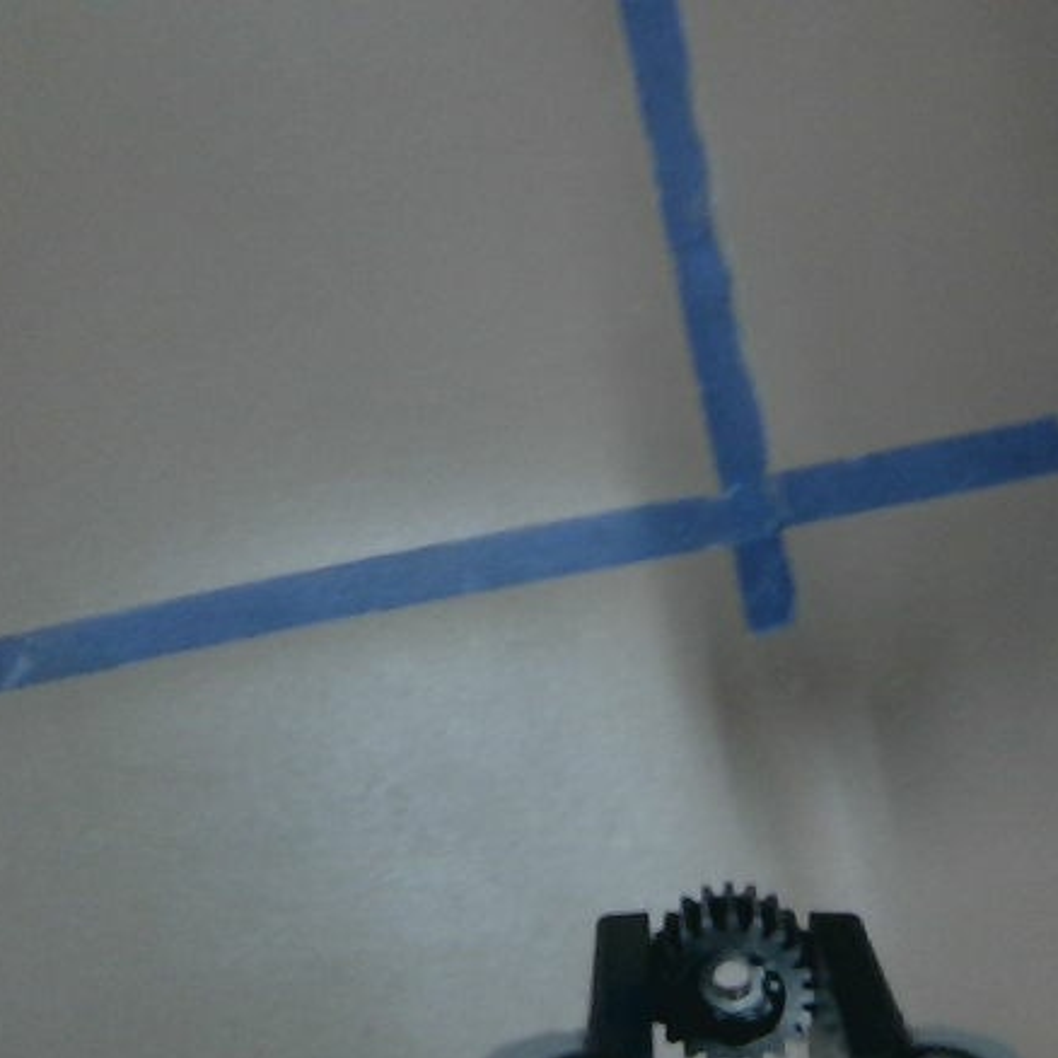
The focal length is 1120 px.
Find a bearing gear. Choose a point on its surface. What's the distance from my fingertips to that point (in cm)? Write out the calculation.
Where the fingertips would meet: at (727, 984), depth ≈ 16.0 cm
Bearing gear: at (728, 955), depth ≈ 14.2 cm
Ahead = object depth - fingertip depth = 14.2 - 16.0 = -1.8 cm
Right of the fingertips ≈ -0.1 cm
Down from the fingertips ≈ -1.0 cm
Total distance = sqrt(ahead^2 + right^2 + down^2) = sqrt((-1.8)^2 + (-0.1)^2 + (-1.0)^2) = 2.1 cm
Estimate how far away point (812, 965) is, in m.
0.146
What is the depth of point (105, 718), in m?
0.212
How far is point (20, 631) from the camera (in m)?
0.211
